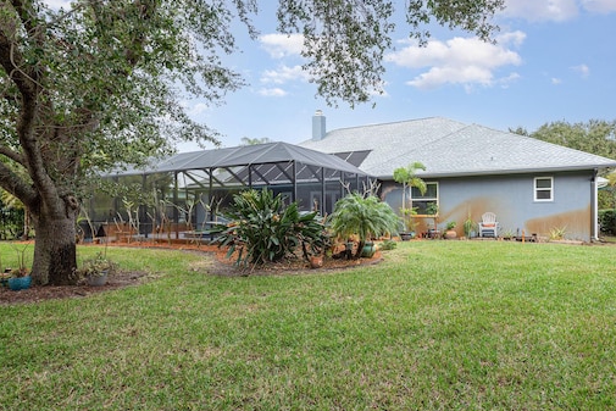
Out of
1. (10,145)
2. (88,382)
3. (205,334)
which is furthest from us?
(10,145)

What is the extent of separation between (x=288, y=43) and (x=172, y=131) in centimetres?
301

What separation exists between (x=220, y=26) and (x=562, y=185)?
11221mm

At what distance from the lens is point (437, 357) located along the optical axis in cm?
290

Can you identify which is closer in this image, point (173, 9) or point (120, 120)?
point (120, 120)

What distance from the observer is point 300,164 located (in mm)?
10284

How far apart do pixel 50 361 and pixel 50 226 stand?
11.8 ft

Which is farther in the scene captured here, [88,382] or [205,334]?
[205,334]

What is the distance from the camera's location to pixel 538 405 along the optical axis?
2217 mm

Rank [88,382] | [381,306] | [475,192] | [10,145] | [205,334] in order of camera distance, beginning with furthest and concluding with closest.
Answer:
1. [475,192]
2. [10,145]
3. [381,306]
4. [205,334]
5. [88,382]

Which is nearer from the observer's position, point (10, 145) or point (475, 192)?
point (10, 145)

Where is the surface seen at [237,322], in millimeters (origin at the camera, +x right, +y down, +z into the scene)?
(-789, 1333, 4036)

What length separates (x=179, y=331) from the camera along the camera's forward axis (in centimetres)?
385

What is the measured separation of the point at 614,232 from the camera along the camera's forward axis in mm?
12324

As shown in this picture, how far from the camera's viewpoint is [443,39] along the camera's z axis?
6.93 m

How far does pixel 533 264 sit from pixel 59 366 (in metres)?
7.57

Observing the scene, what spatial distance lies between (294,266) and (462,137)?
1105 cm

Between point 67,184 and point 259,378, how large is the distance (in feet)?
17.0

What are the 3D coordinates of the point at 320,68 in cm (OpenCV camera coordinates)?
(26, -270, 675)

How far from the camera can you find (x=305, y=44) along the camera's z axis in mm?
6705

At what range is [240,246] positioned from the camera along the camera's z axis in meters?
7.26

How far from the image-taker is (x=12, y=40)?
11.2 feet

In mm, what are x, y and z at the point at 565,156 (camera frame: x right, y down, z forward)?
(8570, -1623, 10794)
